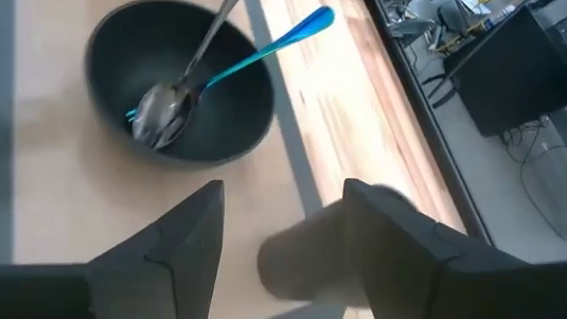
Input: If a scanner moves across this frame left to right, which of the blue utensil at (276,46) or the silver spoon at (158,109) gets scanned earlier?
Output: the silver spoon
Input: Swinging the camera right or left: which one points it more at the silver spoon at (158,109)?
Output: left
